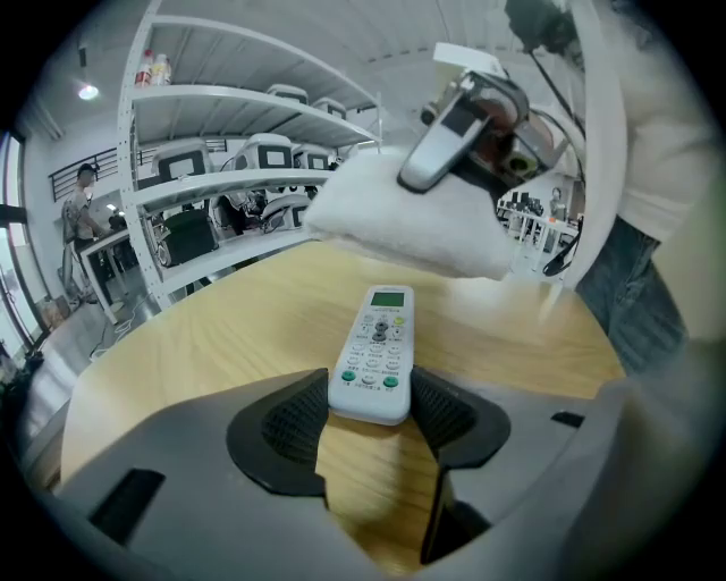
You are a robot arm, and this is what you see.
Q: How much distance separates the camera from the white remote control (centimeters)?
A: 10.2 cm
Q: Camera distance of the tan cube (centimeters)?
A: I don't see a tan cube.
